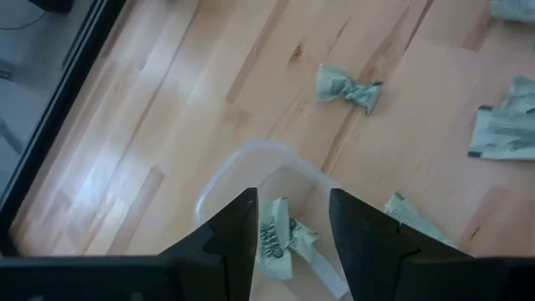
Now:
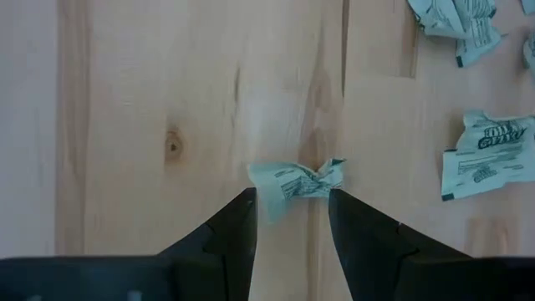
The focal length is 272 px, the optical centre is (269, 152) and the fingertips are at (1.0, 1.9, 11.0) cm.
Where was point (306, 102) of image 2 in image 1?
[376, 49]
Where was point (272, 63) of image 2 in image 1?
[364, 24]
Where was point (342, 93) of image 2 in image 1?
[405, 49]
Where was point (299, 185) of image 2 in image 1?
[343, 84]
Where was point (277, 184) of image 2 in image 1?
[331, 77]
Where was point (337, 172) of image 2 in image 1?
[374, 89]
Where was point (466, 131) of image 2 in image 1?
[510, 97]
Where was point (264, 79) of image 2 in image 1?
[356, 31]
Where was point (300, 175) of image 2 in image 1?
[346, 79]
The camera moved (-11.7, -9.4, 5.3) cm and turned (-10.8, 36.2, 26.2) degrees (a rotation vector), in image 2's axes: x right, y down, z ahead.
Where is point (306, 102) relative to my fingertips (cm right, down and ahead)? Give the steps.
Match in image 1: (376, 49)
Lens distortion: small
Corrected for the turn = (376, 49) rotated by (10.8, -36.2, -26.2) degrees = (127, -17)
Parallax in x = 127 − 306 = -179 px
Pixels from centre = 127 − 269 = -142 px
Depth = (focal length × move right − pixels from centre × move ahead) ÷ parallax = (272 × (-11.7) − (-142) × 5.3) ÷ (-179) = (-3182.4 − (-752.6)) ÷ (-179) = -2429.8 ÷ (-179) = 13.6 cm
Right of the camera = (x − centre x) × depth ÷ focal length = (306 − 269) × 13.6 ÷ 272 = 1.8 cm
Down from the camera = (y − centre y) × depth ÷ focal length = (102 − 152) × 13.6 ÷ 272 = -2.5 cm
Offset = (right, down, depth) − fingertips = (1.8, -2.5, 13.6) − (1.0, 1.9, 11.0) = (0.8, -4.4, 2.6) cm
Between the fingers? no
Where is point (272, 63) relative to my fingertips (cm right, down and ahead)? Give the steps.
Match in image 1: (364, 24)
Lens distortion: small
Corrected for the turn = (364, 24) rotated by (10.8, -36.2, -26.2) degrees = (98, -47)
Parallax in x = 98 − 272 = -174 px
Pixels from centre = 98 − 269 = -171 px
Depth = (focal length × move right − pixels from centre × move ahead) ÷ parallax = (272 × (-11.7) − (-171) × 5.3) ÷ (-174) = (-3182.4 − (-906.3)) ÷ (-174) = -2276.1 ÷ (-174) = 13.1 cm
Right of the camera = (x − centre x) × depth ÷ focal length = (272 − 269) × 13.1 ÷ 272 = 0.1 cm
Down from the camera = (y − centre y) × depth ÷ focal length = (63 − 152) × 13.1 ÷ 272 = -4.3 cm
Offset = (right, down, depth) − fingertips = (0.1, -4.3, 13.1) − (1.0, 1.9, 11.0) = (-0.9, -6.2, 2.1) cm
Between the fingers? no
